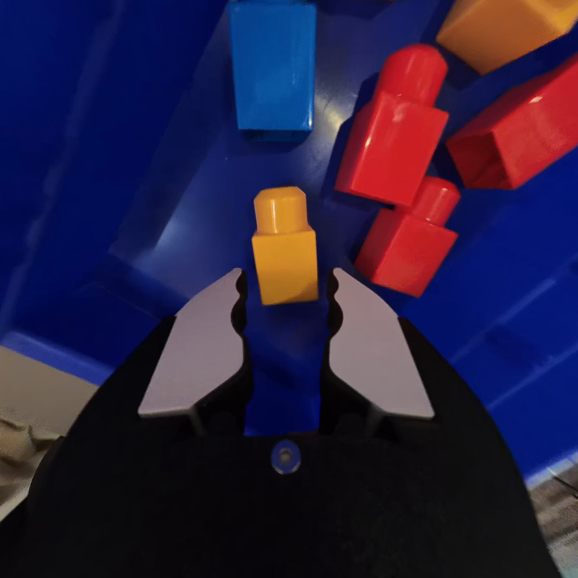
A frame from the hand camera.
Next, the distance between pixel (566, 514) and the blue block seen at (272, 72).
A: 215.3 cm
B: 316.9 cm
B
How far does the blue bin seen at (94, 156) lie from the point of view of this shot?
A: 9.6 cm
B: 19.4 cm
A
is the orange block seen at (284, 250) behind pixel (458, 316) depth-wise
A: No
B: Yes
A
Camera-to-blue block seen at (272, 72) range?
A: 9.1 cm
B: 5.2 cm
A
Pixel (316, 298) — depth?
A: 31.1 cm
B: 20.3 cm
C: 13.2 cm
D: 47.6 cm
C
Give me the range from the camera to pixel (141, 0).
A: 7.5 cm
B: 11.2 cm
A
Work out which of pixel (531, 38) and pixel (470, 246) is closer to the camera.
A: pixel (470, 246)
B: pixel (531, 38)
B
